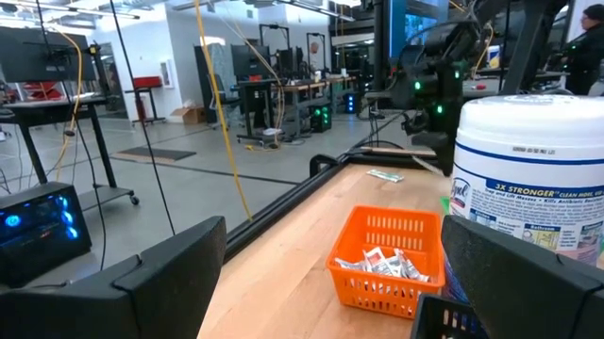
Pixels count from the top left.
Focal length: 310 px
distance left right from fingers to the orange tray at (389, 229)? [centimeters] right 10.1 cm
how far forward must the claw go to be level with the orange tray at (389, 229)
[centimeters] 25.8 cm
